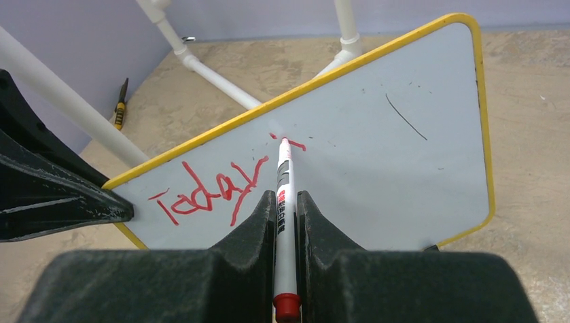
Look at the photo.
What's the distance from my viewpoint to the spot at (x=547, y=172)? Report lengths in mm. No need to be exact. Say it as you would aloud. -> three hundred seventeen millimetres
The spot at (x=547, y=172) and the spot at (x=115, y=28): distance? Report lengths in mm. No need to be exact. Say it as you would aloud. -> eight hundred sixty-seven millimetres
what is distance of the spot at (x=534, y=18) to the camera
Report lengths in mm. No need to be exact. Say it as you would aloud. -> four hundred fifty-five millimetres
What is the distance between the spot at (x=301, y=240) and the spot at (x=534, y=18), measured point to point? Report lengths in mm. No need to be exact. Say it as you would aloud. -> five hundred seventy-six millimetres
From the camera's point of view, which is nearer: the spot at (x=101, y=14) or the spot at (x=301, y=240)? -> the spot at (x=301, y=240)
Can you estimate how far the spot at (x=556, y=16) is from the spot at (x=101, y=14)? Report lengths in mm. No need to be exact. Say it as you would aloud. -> eight hundred seventy-seven millimetres
